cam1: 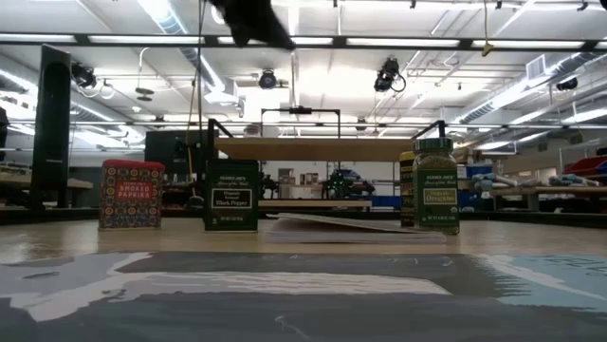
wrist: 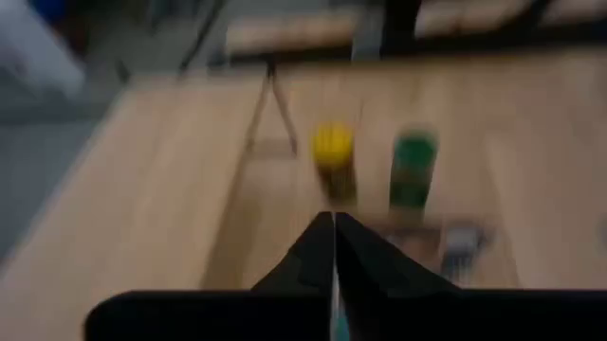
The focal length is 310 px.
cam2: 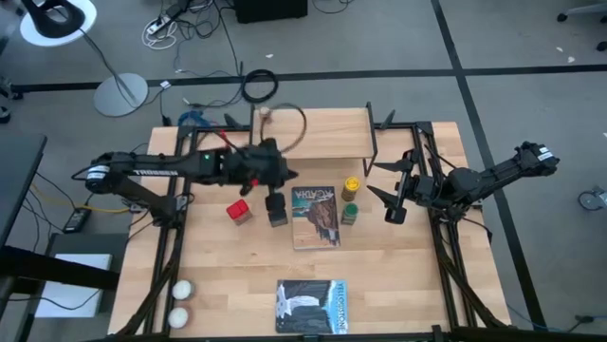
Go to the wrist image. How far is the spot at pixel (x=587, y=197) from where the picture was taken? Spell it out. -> Three hundred fifty-four millimetres.
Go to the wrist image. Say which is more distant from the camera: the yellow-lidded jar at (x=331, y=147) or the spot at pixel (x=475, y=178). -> The spot at pixel (x=475, y=178).
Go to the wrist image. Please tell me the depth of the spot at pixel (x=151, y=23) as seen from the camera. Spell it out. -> Two thousand six hundred sixty-nine millimetres.
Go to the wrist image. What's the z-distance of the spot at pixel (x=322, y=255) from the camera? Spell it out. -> Seventy-two millimetres.
